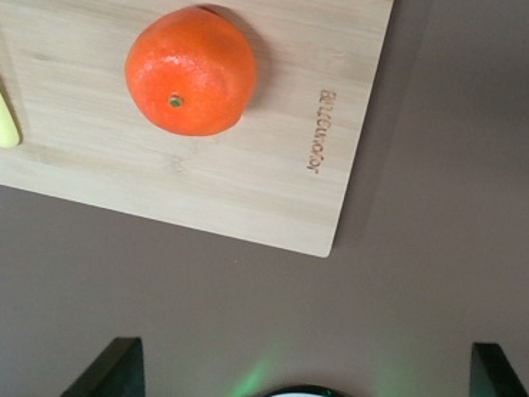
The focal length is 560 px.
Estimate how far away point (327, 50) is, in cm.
34.8
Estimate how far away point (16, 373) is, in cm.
65.3
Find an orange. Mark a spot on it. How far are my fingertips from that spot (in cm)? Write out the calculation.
Where the fingertips would meet: pixel (308, 372), depth ~ 16.4 cm
Orange: pixel (189, 66), depth ~ 30.5 cm
Ahead = object depth - fingertip depth = 30.5 - 16.4 = 14.1 cm
Right of the fingertips ~ -7.4 cm
Down from the fingertips ~ -11.5 cm
Straight-line distance = sqrt(ahead**2 + right**2 + down**2) = sqrt(14.1**2 + (-7.4)**2 + (-11.5)**2) = 19.6 cm
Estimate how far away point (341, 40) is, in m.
0.34
